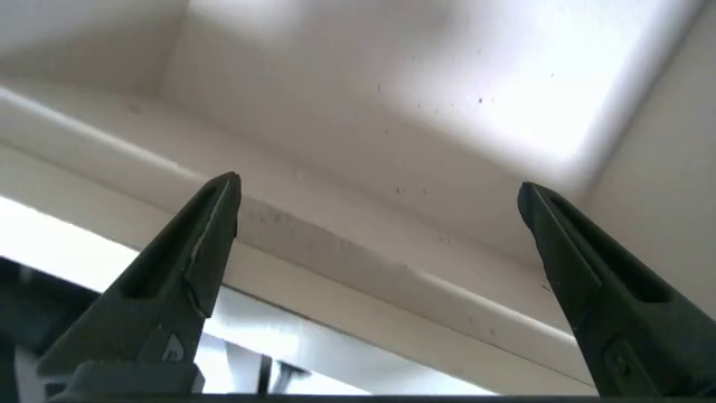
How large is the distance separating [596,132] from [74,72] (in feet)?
1.090

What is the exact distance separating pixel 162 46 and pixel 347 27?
123mm

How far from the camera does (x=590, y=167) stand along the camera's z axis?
272 millimetres

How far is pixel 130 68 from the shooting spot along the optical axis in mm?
216

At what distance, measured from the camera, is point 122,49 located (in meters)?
0.208

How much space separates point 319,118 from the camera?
0.265 m

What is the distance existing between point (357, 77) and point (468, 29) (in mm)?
84

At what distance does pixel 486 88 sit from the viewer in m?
0.263

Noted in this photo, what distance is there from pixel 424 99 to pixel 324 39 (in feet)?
0.268

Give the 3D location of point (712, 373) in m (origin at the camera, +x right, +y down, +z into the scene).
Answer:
(0.060, 0.029, 0.061)

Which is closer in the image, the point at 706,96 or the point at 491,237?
the point at 706,96

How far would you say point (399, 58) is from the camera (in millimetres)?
258

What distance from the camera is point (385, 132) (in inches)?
10.57

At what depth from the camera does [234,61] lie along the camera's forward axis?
0.835 ft

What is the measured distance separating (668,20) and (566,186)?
0.128 meters

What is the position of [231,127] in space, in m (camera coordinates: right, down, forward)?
(-0.090, -0.053, 0.262)

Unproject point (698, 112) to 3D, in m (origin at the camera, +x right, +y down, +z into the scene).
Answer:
(0.202, -0.052, 0.212)

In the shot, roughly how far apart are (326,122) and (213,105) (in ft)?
0.265

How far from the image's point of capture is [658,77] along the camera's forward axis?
0.810 ft
